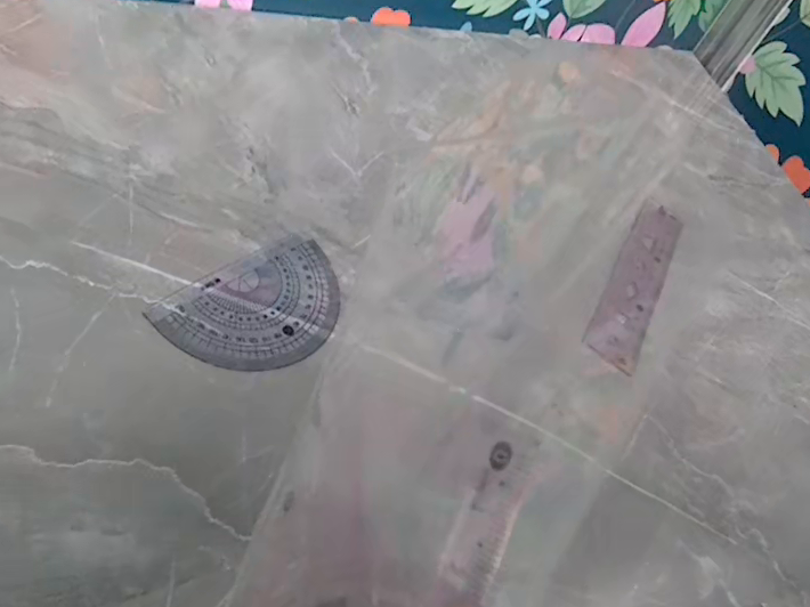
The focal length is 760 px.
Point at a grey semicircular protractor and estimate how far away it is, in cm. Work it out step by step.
Location: (256, 316)
Opposite edges: (227, 267), (275, 368)
Span in the image = √((275 - 227)² + (368 - 267)²) = 112 px
Real span ≈ 5.4 cm
Distance = focal length · real span / span in the image = 760 · 5.4 / 112 = 36.6 cm
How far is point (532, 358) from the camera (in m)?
0.404
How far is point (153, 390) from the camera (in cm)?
31.7
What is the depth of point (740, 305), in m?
0.500
